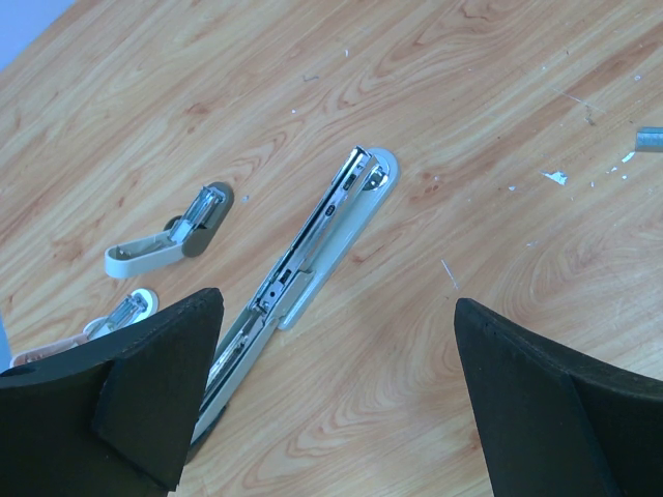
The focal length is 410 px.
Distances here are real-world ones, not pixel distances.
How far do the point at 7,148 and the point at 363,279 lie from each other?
0.440 meters

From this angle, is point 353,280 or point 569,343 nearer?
point 569,343

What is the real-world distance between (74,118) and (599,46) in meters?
0.481

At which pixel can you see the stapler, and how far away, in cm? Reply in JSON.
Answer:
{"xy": [317, 240], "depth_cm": 28.3}

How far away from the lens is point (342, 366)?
287mm

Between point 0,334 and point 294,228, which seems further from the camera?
point 0,334

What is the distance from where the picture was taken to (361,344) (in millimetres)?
285

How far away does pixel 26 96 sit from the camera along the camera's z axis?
456mm

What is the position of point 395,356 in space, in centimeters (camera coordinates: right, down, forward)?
(3.9, 7.1, 27.6)

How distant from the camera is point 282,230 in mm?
322

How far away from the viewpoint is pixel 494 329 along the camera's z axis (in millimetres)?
110

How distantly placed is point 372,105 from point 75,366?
0.286 metres

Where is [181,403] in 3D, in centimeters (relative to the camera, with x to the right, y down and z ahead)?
(-4.5, 4.3, 11.5)

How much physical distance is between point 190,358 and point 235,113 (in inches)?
11.29

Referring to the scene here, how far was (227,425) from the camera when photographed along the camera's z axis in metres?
0.307

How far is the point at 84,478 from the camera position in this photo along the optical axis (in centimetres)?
7.5

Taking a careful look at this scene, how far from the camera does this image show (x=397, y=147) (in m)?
0.303

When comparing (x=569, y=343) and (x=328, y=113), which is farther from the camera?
(x=328, y=113)
